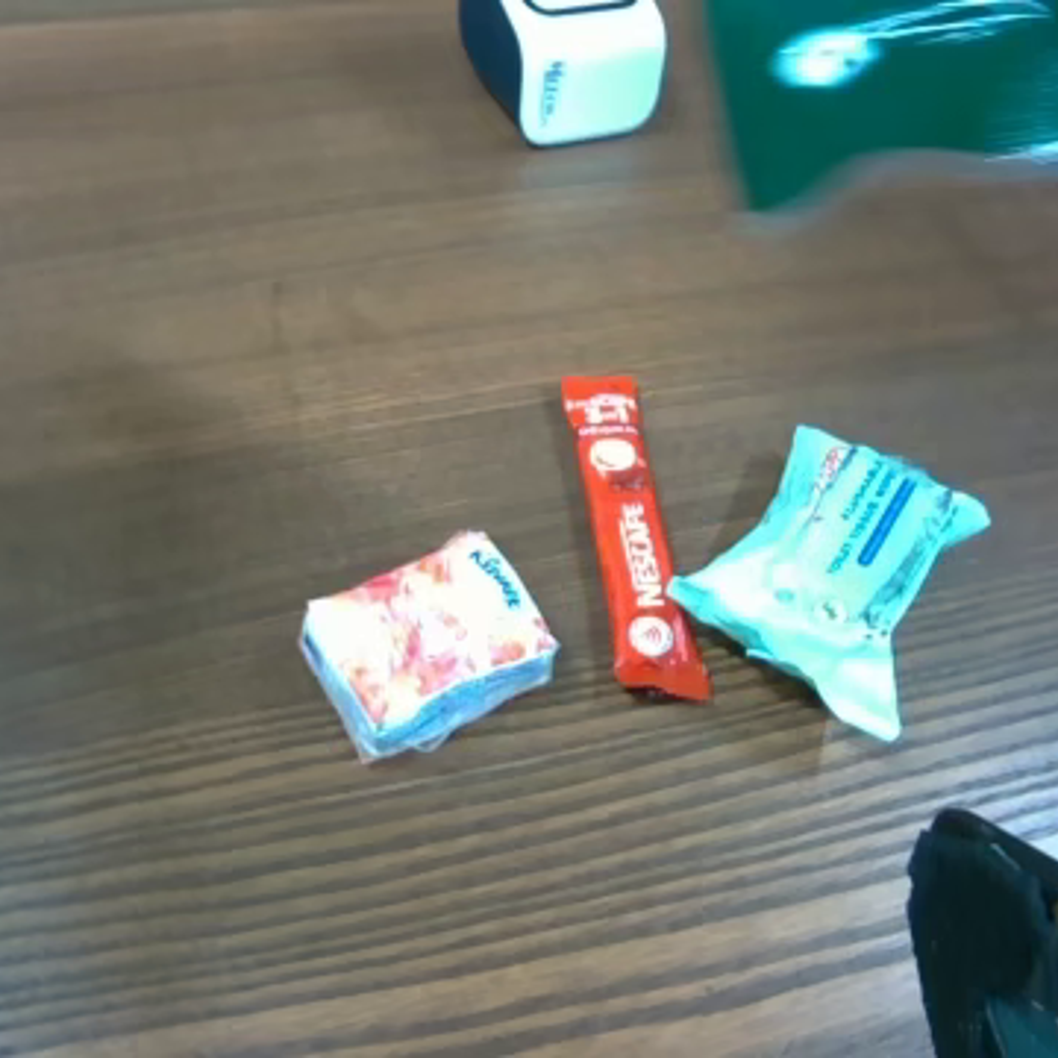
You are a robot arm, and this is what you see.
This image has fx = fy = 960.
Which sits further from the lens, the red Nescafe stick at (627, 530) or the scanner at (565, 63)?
Of the two, the scanner at (565, 63) and the red Nescafe stick at (627, 530), the farther is the scanner.
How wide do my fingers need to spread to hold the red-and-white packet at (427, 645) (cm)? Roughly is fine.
The breadth of the red-and-white packet at (427, 645) is about 7 cm.
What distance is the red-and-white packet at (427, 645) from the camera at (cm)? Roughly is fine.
The distance between the lens and the red-and-white packet at (427, 645) is 30 cm.
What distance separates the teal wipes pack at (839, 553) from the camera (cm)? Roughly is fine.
The distance between the lens and the teal wipes pack at (839, 553) is 33 cm.
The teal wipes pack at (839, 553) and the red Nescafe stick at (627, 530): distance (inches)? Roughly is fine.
A straight line from the teal wipes pack at (839, 553) to the red Nescafe stick at (627, 530) would be 3 in long.
